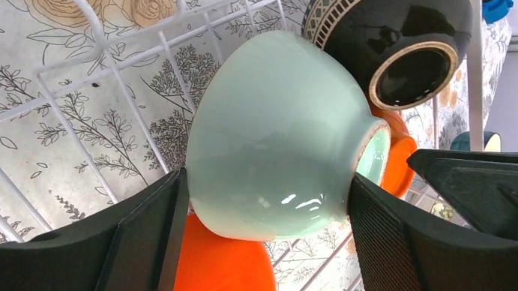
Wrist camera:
1. the tilted mint bowl seen at x=274, y=139 how wide
Report lengths in inches.
3.9
2. What's the as-the-crow-flies distance from the rack seen at x=102, y=41 to the dark bowl seen at x=393, y=18, in inches?
6.2
